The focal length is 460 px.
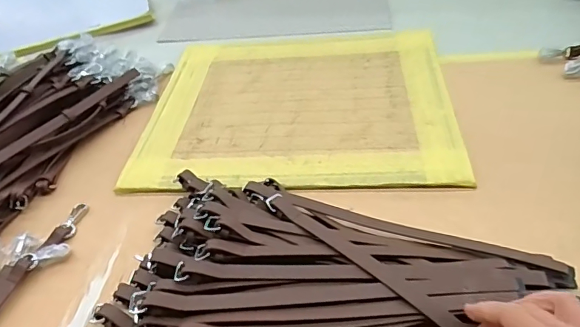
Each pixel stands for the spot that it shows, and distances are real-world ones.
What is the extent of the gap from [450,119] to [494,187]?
126 mm

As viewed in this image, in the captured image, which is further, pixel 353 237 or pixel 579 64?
pixel 579 64

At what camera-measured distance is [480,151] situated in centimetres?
61.6

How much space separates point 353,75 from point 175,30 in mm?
436

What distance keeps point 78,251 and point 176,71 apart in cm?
39.3

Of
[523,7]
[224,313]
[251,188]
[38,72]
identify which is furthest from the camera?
[523,7]

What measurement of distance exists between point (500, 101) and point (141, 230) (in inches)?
21.20

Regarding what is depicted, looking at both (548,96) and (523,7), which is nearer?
(548,96)

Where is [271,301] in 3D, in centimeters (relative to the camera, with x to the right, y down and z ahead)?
(-1.8, 13.5, 45.0)

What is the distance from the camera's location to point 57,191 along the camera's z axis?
641 mm

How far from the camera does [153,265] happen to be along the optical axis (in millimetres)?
501

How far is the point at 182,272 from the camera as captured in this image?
469 mm

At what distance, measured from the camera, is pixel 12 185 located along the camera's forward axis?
624 mm

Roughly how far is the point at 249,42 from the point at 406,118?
0.362 m

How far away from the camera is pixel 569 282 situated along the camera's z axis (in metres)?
0.458

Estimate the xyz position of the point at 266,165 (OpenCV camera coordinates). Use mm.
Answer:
(-33, 2, 635)

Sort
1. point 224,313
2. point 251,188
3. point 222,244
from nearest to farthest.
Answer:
point 224,313, point 222,244, point 251,188

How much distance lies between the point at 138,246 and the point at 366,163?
0.307 metres

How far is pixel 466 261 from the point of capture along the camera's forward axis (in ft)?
1.515

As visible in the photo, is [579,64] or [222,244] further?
[579,64]

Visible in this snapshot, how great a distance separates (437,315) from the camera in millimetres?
412

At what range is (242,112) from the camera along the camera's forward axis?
723 millimetres

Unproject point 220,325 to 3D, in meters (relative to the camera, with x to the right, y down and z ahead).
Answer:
(-0.066, 0.153, 0.435)
